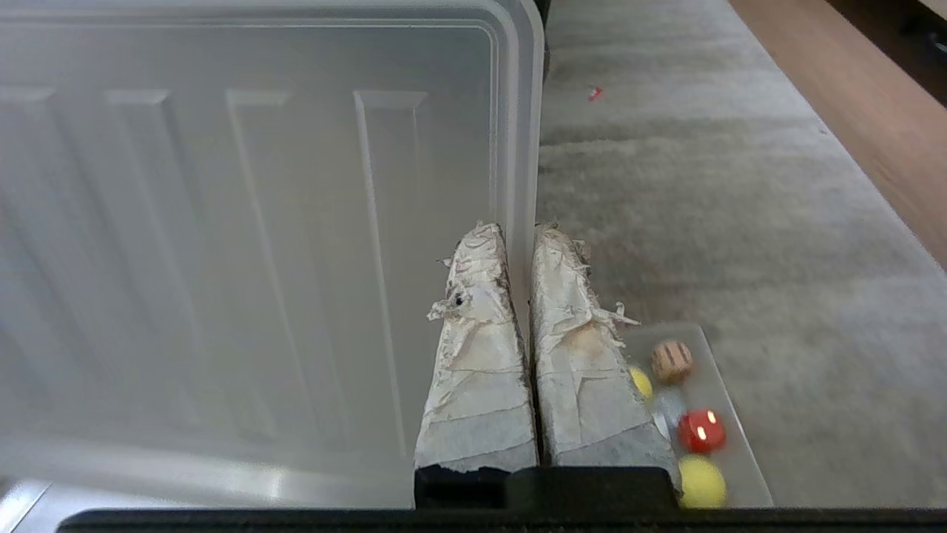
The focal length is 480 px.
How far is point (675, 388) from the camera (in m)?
0.736
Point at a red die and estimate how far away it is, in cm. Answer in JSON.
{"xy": [701, 431], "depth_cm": 65.5}
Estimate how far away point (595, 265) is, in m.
0.897
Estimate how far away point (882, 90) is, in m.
1.210
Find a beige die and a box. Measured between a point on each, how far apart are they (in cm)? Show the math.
Beige die: at (672, 360), depth ≈ 71.6 cm
Box: at (740, 451), depth ≈ 63.0 cm
Difference across the image ≈ 11.8 cm
Depth difference = 71.6 − 63.0 = 8.6 cm
Total distance = √(difference across the image² + depth difference²) = √(11.8² + 8.6²) = 14.6 cm
